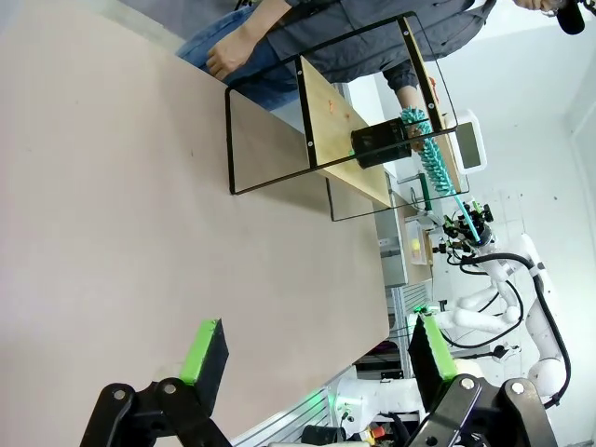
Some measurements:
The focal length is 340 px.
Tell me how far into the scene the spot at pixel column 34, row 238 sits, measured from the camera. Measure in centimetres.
Its depth is about 25.9 centimetres.
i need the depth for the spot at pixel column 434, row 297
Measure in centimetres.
That's 331.3 centimetres.
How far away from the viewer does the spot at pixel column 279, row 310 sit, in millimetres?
Its depth is about 603 millimetres.
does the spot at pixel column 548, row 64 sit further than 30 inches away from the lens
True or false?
True.
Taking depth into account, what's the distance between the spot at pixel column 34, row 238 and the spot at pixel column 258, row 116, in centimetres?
I get 50.4 centimetres.
